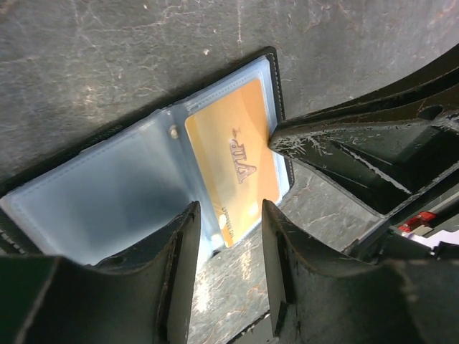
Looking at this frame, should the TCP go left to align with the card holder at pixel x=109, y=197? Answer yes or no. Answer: Yes.
